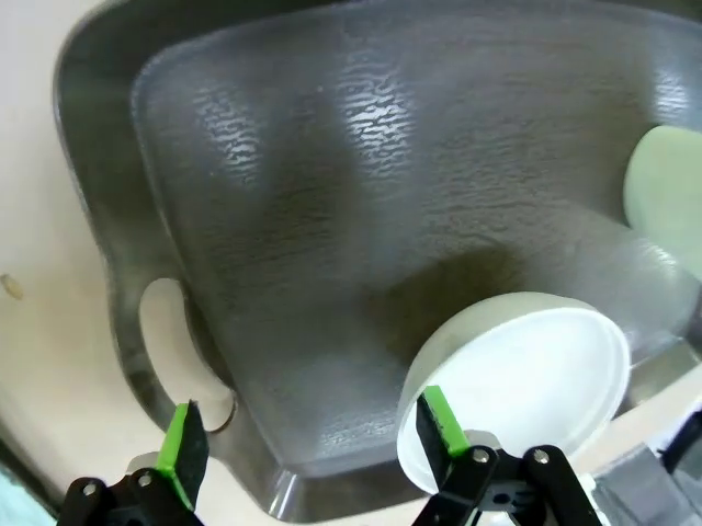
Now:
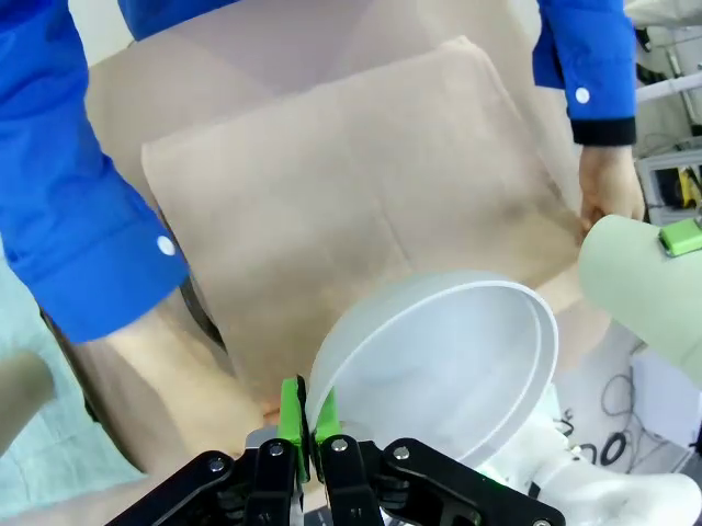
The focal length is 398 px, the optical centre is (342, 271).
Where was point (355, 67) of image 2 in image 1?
out of view
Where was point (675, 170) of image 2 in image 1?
out of view
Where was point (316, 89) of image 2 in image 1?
out of view
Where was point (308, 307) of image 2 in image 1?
[389, 392]
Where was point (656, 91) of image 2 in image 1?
out of view
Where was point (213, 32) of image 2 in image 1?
out of view
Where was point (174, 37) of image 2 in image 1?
out of view
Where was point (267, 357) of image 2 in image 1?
[290, 449]
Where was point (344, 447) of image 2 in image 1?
on the gripper
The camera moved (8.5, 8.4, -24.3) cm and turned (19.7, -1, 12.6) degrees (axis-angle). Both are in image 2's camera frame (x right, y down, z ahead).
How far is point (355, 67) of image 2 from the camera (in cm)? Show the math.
Same point in image 1: out of view, so can't triangulate
Depth by eye ≈ 40.7 cm
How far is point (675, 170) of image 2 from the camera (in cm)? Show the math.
Same point in image 1: out of view, so can't triangulate
Depth by eye ≈ 137.4 cm
